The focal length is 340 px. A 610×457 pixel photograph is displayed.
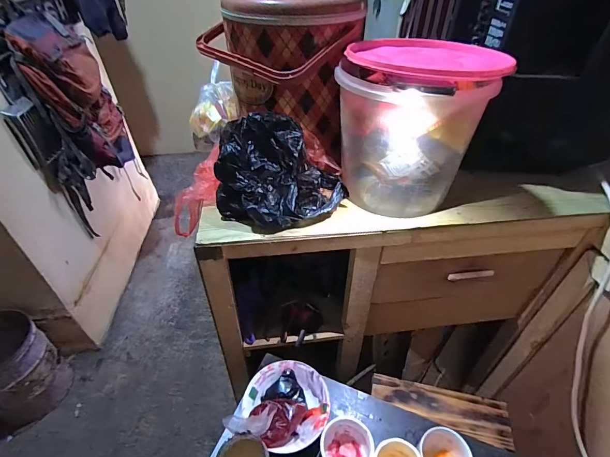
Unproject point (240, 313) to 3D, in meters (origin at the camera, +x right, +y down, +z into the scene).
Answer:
(-0.149, 0.195, 0.777)

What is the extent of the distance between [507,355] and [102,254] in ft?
5.689

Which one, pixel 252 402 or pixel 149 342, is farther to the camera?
pixel 149 342

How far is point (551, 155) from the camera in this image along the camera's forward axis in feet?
2.215

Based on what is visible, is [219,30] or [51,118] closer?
[219,30]

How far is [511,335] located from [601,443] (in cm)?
26.9

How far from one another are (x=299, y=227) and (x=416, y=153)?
232mm

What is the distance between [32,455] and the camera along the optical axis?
123.4 centimetres

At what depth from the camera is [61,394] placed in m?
1.372

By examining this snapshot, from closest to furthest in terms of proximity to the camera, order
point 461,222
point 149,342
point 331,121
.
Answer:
point 461,222 < point 331,121 < point 149,342

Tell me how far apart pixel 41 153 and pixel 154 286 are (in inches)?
32.81

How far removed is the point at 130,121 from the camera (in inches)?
93.24

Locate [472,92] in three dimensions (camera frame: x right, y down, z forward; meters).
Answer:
(0.244, -0.199, 0.492)

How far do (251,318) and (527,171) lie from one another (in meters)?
0.702

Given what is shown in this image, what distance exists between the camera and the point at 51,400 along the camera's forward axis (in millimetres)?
1326

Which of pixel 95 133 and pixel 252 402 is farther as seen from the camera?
pixel 95 133

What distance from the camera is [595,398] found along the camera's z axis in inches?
28.43

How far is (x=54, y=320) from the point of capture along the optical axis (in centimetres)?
136.2

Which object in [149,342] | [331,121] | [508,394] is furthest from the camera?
[149,342]

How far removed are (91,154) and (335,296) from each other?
116.5 centimetres

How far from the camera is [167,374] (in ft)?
4.854

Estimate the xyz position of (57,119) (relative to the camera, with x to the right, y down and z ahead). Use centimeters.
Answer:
(-92.9, -41.1, 127.0)

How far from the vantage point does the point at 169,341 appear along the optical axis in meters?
1.585
